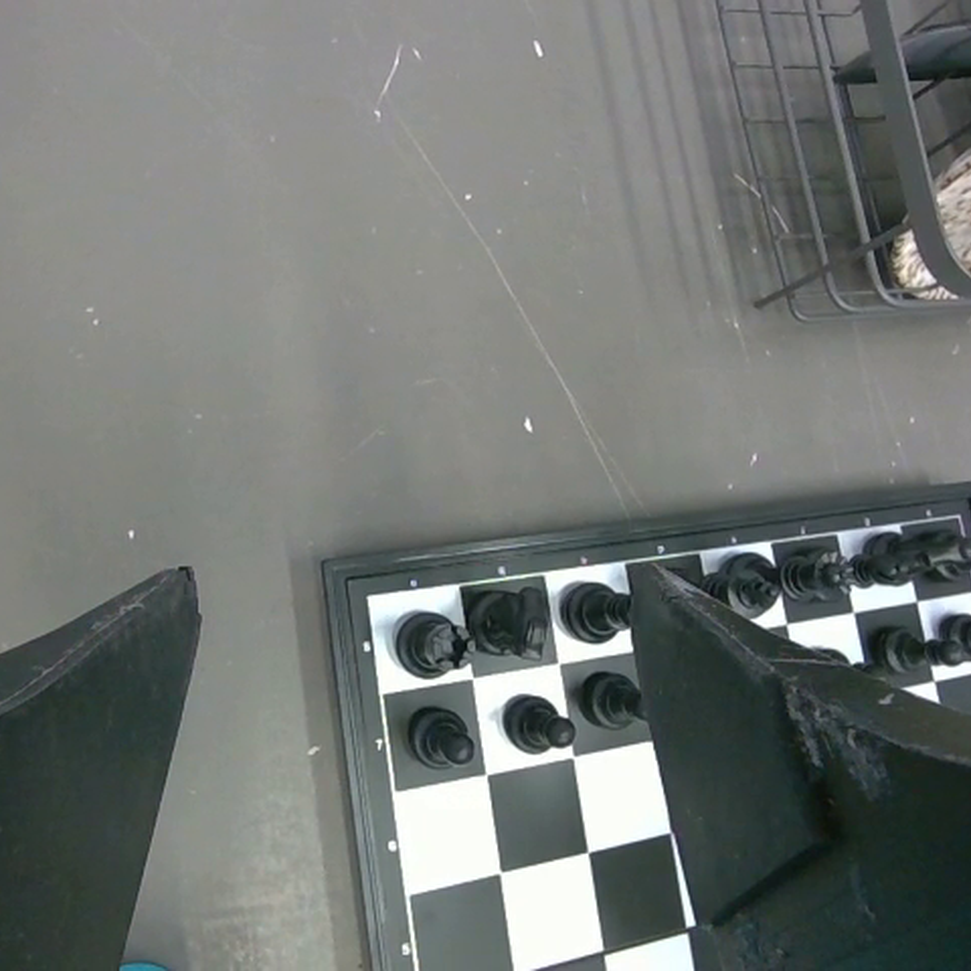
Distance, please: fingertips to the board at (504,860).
About 185 millimeters.
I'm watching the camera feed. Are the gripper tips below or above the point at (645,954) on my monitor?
Above.
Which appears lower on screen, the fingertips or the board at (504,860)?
The board at (504,860).
